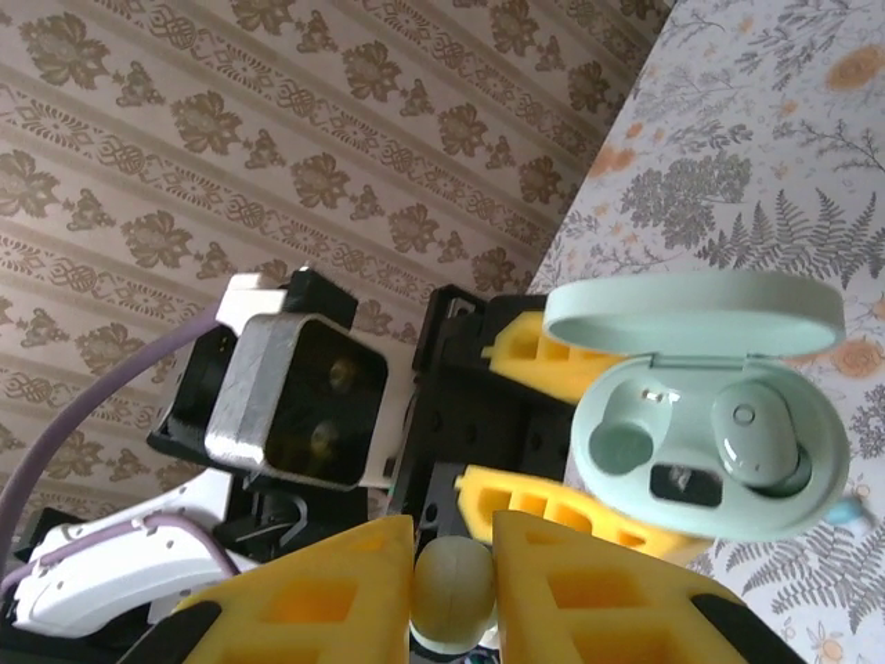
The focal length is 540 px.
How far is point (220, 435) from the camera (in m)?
0.135
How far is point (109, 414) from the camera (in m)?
0.646
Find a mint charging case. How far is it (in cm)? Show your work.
Location: (699, 332)
Edge pixels: (575, 412), (829, 401)
Apparent size = √((829 − 575)² + (412 − 401)²) = 254 px
Physical size ≈ 5.6 cm
Depth = focal length × physical size / apparent size = 540 × 5.6 / 254 = 11.9 cm
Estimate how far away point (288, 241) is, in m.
0.662
